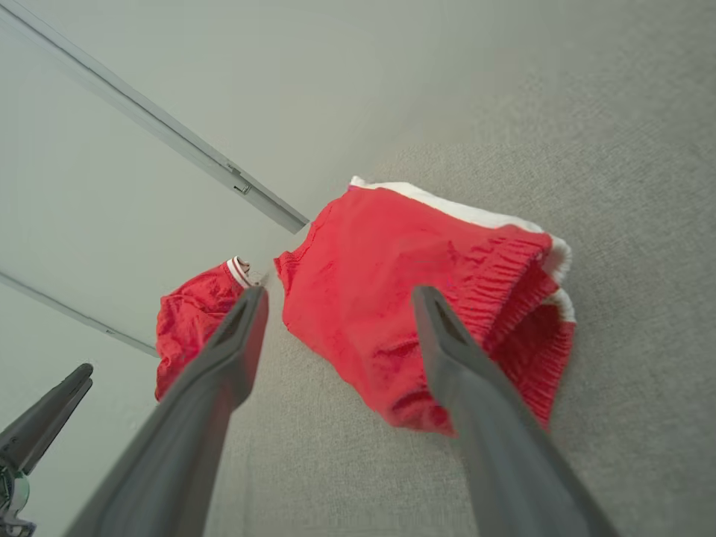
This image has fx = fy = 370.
Work out how far the point at [638, 30] is from the camera's viewpoint.
(1) 23.2 centimetres (2) 47.9 centimetres (3) 11.2 centimetres (4) 5.4 centimetres

1

Please report the distance between the lens and the point at [559, 399].
(1) 30.0 centimetres (2) 16.6 centimetres

2

Which of the point at [659, 218] and the point at [169, 206] is the camera farther from?
(1) the point at [659, 218] (2) the point at [169, 206]

2

depth from camera for the point at [2, 251]
(1) 206.2 centimetres (2) 103.8 centimetres (3) 52.2 centimetres

2

Please give distance of the point at [559, 399] from the point at [693, 49].
(1) 19.5 centimetres (2) 13.8 centimetres

1

